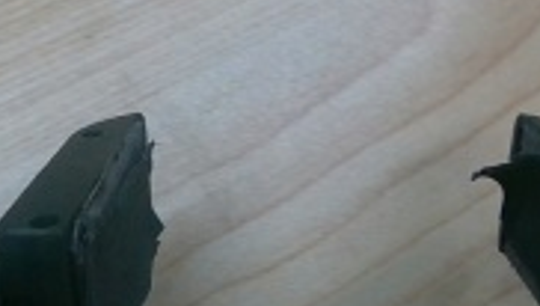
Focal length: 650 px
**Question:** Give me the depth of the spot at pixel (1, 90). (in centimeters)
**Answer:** I'd estimate 12.5 centimeters.

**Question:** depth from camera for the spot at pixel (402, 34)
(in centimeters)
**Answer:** 13.3 centimeters from the camera.

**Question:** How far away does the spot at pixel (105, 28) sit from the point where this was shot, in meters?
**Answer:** Maybe 0.131 meters.

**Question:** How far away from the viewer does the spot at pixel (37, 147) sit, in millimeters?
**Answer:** I'd estimate 121 millimeters.

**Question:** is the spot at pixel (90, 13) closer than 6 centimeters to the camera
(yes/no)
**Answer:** no

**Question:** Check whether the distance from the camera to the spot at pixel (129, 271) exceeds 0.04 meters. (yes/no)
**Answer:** yes

